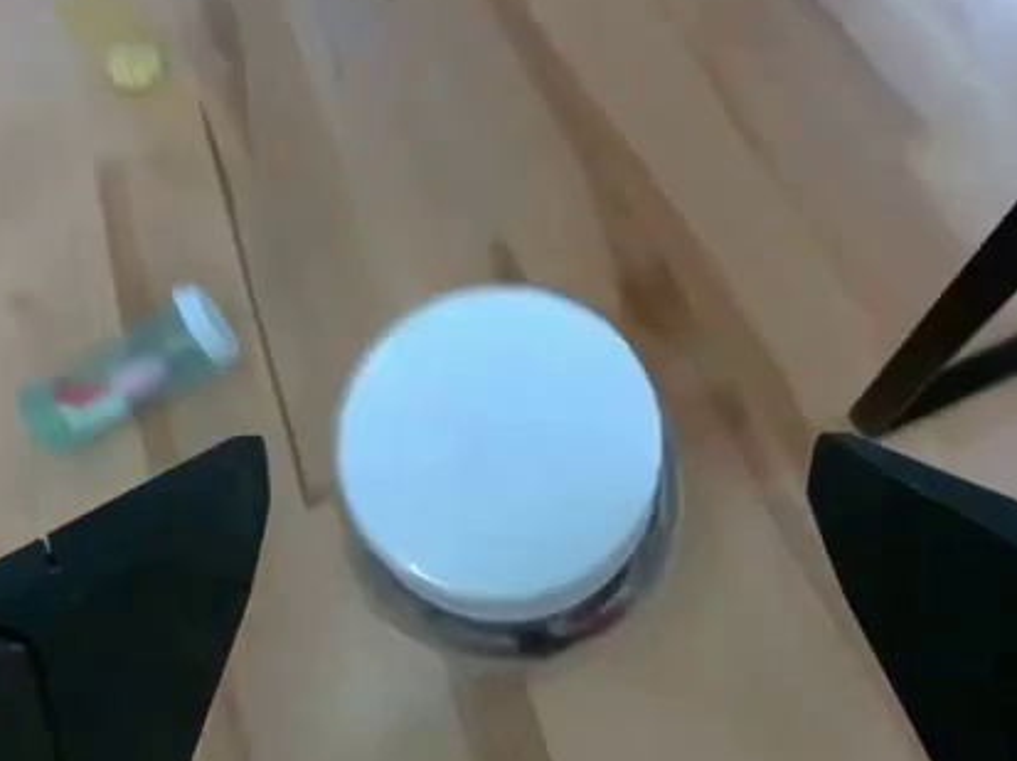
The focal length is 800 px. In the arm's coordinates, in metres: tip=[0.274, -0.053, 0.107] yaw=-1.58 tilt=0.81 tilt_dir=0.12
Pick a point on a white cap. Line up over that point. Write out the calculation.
White cap: pixel (501, 446)
Where the gripper would land: (565, 504)
Error right in the picture ≈ -0.010 m
Error up in the picture ≈ 0.010 m
Picture right, in the arm's axes = (cos(yaw), sin(yaw)) = (cos(-1.58), sin(-1.58)) = (-0.009, -1.000)
Picture up, in the arm's axes = (-sin(yaw), cos(yaw)) = (1.000, -0.009)
Move = error right * picture right + error up * picture up = -0.010 * (-0.009, -1.000) + 0.010 * (1.000, -0.009) = (0.010, 0.010) m
Target = tip + move = (0.274, -0.053) + (0.010, 0.010) = (0.284, -0.043) m
Length of the move = sqrt(0.010^2 + 0.010^2) = 0.014 m
Lined up before moving (within 0.02 m)? 0.014 < 0.02, so yes
